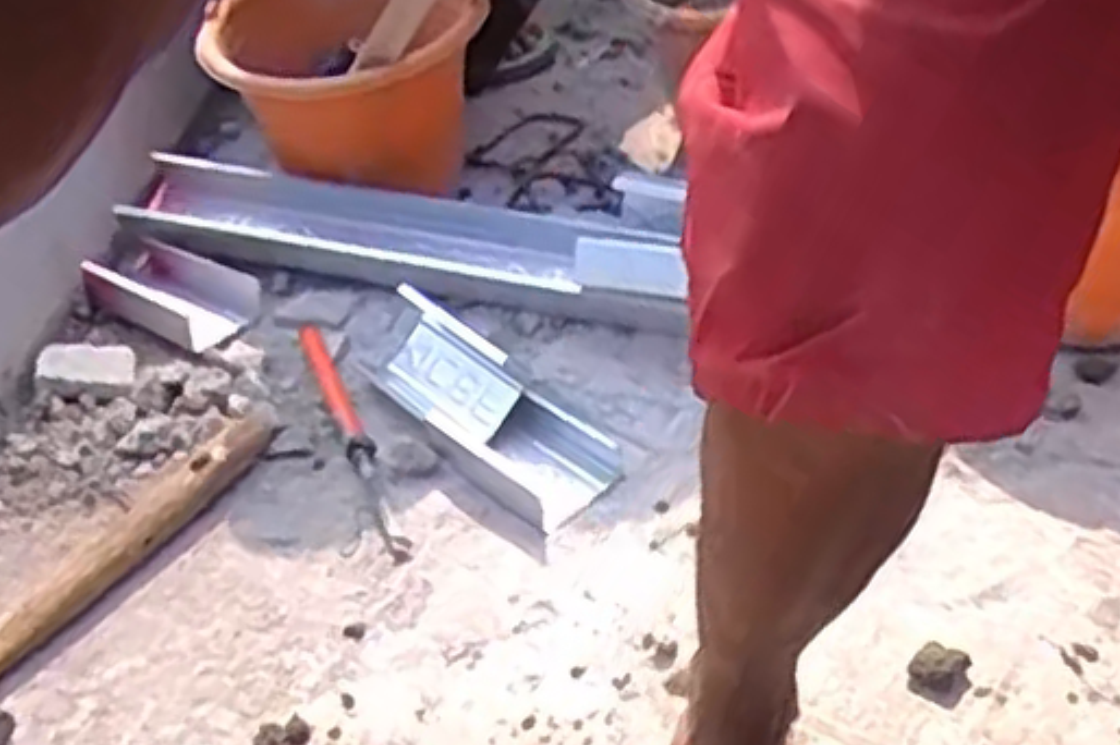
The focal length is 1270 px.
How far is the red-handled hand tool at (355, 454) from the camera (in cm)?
95.2
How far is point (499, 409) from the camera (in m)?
0.941
